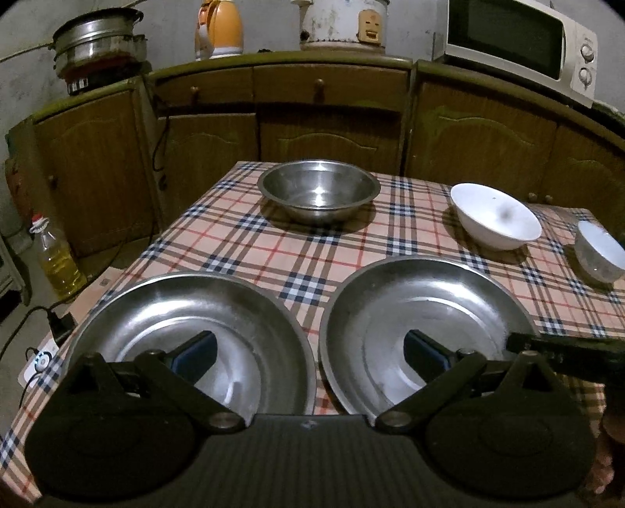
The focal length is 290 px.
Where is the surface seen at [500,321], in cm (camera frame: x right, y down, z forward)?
(19.5, 5.7, 25.3)

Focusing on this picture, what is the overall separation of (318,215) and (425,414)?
12.56 inches

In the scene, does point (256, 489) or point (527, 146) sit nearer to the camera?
point (256, 489)

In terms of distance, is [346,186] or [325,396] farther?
[346,186]

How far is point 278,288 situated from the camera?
30.2 cm

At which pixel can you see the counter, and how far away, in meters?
(273, 250), 0.349 meters

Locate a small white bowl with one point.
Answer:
(599, 250)

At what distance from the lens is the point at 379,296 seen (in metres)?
0.288

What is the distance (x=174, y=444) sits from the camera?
4.8 cm

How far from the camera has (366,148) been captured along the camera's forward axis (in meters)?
0.670

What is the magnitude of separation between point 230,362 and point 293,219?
228 millimetres

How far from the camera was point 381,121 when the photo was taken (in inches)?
24.43

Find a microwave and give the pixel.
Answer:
(519, 43)

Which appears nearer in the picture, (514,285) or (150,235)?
(514,285)

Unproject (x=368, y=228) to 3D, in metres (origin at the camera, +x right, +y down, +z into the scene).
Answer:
(0.077, -0.052, 0.393)

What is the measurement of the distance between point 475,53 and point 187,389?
819 millimetres

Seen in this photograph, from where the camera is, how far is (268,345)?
235 millimetres

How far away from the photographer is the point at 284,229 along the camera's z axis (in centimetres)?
38.5

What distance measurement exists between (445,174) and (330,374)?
61.8 centimetres

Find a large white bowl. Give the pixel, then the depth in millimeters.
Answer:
[496, 218], 398 millimeters

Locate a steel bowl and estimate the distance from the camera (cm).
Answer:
[317,192], 44.0 cm

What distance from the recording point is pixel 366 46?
63.5cm
